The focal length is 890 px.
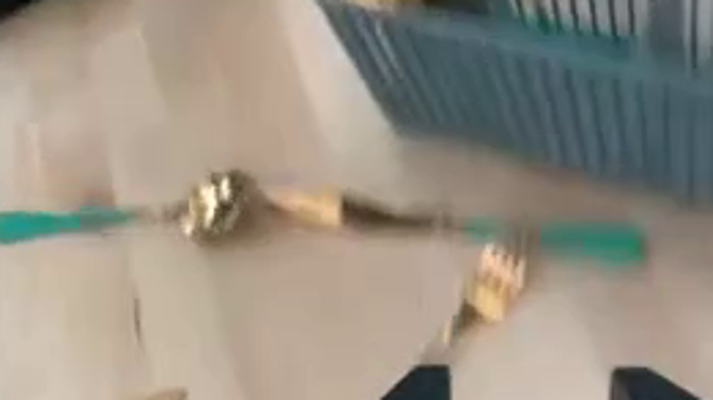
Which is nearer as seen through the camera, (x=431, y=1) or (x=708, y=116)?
(x=708, y=116)

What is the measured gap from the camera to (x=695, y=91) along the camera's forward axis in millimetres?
360

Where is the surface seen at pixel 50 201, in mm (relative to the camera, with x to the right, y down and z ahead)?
(-202, 2, 622)

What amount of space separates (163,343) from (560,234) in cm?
24.2

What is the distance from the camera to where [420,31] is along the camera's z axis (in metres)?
0.427

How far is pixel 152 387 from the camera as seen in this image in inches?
20.82

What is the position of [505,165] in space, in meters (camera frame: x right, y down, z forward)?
(0.088, -0.020, 0.521)

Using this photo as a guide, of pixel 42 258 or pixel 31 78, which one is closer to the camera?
pixel 42 258

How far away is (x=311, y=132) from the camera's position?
22.72 inches

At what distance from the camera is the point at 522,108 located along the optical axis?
0.448 m

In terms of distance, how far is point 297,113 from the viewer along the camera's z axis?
587 mm

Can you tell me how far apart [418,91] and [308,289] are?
0.432ft

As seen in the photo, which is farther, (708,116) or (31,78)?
(31,78)

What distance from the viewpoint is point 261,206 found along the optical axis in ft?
1.847

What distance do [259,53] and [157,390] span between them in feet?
0.771

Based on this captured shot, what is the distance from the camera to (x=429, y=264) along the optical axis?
1.663ft

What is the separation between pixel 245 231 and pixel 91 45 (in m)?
0.215

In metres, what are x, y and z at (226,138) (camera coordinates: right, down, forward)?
(-0.082, -0.039, 0.597)

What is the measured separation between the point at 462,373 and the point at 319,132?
18.7cm

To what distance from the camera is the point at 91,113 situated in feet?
2.120

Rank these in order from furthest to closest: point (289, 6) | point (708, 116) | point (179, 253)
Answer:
point (289, 6)
point (179, 253)
point (708, 116)

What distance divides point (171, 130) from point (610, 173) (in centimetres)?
29.5

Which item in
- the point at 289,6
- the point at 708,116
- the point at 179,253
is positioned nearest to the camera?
the point at 708,116
